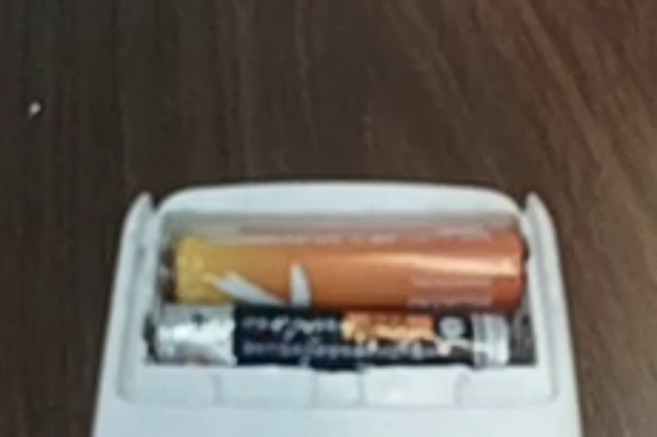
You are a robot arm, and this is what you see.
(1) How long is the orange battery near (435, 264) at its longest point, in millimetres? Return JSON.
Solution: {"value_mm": 42}
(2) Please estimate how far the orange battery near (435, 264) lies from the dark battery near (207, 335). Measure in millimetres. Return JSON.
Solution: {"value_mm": 28}
